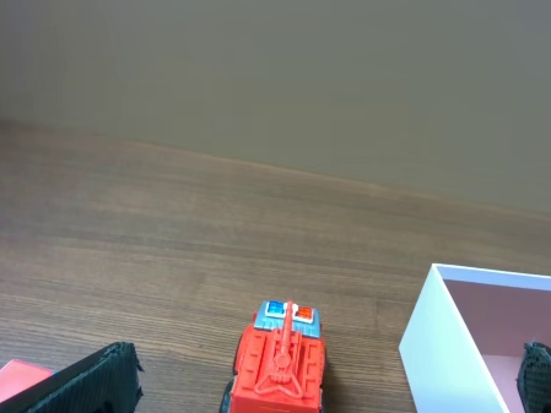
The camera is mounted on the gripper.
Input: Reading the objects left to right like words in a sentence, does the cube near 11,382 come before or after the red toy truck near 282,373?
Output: before
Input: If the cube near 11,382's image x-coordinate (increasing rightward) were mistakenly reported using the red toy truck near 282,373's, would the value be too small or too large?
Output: too large
